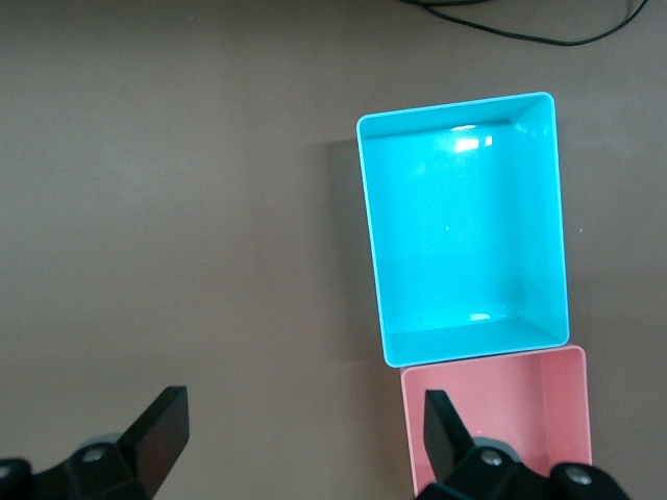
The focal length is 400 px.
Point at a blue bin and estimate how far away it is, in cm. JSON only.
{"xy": [462, 184], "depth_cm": 58.5}
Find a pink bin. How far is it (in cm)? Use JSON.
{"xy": [524, 400], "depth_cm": 61.7}
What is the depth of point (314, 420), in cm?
62.9
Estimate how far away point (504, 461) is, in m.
0.103
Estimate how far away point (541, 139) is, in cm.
50.8
